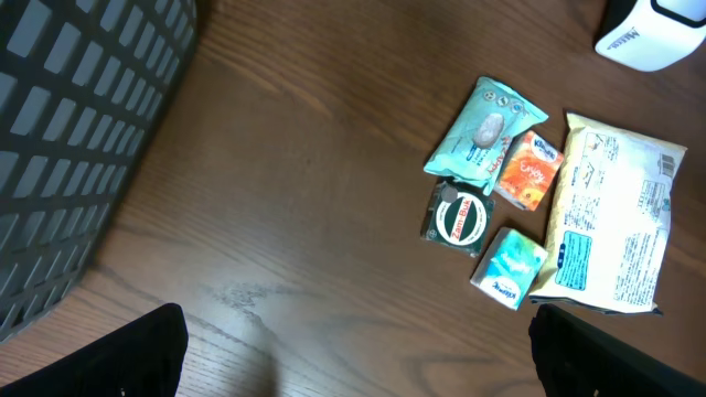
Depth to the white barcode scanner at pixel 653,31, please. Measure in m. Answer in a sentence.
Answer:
The estimated depth of the white barcode scanner at pixel 653,31 from the camera is 0.378 m.
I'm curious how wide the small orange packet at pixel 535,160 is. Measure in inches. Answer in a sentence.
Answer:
A gripper closing on the small orange packet at pixel 535,160 needs an opening of about 2.1 in.
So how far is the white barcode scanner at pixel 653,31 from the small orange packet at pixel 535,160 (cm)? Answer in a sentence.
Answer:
The segment joining the white barcode scanner at pixel 653,31 and the small orange packet at pixel 535,160 has a length of 18.6 cm.
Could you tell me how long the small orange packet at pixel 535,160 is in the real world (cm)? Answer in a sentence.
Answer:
At its longest, the small orange packet at pixel 535,160 measures roughly 7.5 cm.
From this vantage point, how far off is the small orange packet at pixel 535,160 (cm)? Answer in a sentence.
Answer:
In this image, the depth of the small orange packet at pixel 535,160 is roughly 38.1 cm.
